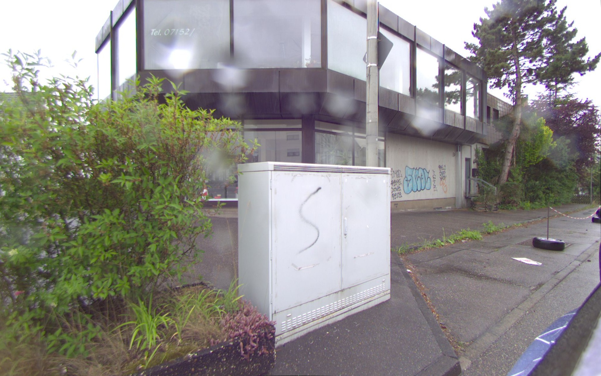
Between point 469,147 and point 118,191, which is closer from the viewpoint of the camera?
point 118,191

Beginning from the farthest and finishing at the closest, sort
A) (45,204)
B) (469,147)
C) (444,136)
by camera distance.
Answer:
(469,147), (444,136), (45,204)

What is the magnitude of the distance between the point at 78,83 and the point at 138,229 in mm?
6055

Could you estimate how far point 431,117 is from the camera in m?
13.2

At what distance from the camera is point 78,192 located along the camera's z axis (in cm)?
183

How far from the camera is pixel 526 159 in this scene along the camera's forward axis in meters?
19.4

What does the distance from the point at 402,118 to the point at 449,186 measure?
23.9 feet

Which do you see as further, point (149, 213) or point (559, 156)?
point (559, 156)

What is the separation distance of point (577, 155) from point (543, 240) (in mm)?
22235

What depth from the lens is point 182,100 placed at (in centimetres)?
292

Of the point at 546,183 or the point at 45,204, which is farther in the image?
the point at 546,183

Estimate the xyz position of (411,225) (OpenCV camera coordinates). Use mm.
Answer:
(3573, 1214, 9654)

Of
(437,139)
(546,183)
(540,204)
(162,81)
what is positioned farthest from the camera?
(546,183)

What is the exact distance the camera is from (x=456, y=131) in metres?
15.1

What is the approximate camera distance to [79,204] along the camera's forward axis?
2.05 m

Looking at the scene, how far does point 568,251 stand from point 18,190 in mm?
9284

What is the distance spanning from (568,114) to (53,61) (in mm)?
30758

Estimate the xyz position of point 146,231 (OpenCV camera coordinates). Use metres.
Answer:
(-3.48, 1.04, 7.19)

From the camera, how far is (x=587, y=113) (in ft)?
77.2

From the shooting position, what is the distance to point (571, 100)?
23.4 meters

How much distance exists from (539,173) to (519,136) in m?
4.14

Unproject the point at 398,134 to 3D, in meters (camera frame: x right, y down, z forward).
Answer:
(4.55, -2.15, 13.93)

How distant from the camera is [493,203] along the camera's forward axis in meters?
16.1
